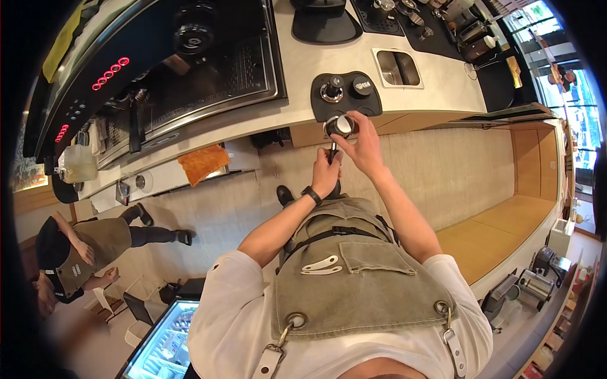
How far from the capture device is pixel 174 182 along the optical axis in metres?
0.585

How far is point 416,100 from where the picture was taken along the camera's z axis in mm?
529

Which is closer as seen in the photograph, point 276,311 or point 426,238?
point 276,311

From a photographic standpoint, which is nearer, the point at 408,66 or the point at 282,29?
the point at 282,29

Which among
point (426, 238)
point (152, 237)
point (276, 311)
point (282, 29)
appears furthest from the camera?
point (152, 237)

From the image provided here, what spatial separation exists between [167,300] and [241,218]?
1.252 meters

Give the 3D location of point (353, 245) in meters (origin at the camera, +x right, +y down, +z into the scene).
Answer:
(0.082, 0.106, 0.366)

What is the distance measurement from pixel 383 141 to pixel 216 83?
1357 mm

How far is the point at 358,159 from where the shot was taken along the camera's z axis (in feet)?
1.424

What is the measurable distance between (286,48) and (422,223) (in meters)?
0.619

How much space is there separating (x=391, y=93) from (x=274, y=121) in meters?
0.377

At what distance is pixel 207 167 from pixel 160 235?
1.149 m

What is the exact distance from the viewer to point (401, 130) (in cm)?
143.4

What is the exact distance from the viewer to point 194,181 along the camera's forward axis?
1.931 feet

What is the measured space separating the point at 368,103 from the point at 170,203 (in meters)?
1.718

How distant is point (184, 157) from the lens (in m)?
0.559

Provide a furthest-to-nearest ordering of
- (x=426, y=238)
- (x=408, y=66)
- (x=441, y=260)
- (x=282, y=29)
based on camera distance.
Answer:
(x=408, y=66)
(x=282, y=29)
(x=426, y=238)
(x=441, y=260)

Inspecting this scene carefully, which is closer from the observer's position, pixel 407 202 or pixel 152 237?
pixel 407 202

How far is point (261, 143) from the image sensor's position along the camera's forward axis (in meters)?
1.211

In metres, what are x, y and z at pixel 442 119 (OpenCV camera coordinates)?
(1.177, -0.643, 1.367)

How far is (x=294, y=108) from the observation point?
0.510m

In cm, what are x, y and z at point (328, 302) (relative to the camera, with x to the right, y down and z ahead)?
(2.0, 13.5, 20.7)

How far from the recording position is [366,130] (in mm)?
390
